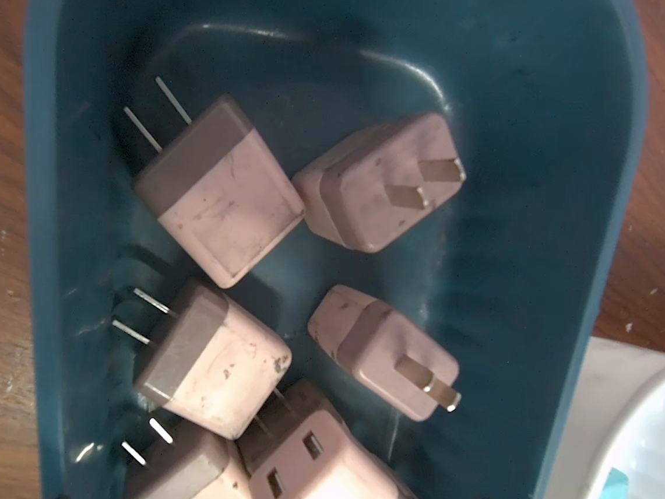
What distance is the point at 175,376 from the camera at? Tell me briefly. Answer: Seen from the camera, the point at 175,376 lies at a depth of 12.2 cm.
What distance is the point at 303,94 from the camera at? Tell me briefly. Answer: Seen from the camera, the point at 303,94 lies at a depth of 15.0 cm.
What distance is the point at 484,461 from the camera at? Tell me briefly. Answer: Seen from the camera, the point at 484,461 lies at a depth of 16.9 cm.
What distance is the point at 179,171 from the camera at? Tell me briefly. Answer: Seen from the camera, the point at 179,171 lies at a depth of 11.1 cm.
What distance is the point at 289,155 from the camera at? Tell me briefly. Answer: Seen from the camera, the point at 289,155 lies at a depth of 15.2 cm.
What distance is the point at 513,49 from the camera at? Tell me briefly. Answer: Seen from the camera, the point at 513,49 lies at a depth of 14.4 cm.
